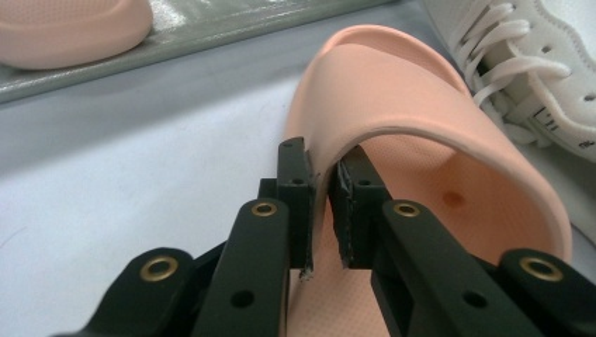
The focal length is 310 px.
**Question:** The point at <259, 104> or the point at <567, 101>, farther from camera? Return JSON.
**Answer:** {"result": "point at <259, 104>"}

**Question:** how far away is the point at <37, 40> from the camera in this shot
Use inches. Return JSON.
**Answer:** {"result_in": 5.7}

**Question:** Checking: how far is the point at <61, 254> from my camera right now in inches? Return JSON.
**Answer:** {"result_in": 5.0}

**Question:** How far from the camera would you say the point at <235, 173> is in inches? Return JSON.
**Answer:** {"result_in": 6.3}

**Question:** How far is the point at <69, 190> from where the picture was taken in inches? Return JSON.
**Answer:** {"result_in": 5.6}

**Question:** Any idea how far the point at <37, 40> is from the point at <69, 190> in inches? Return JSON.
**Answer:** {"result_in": 2.9}

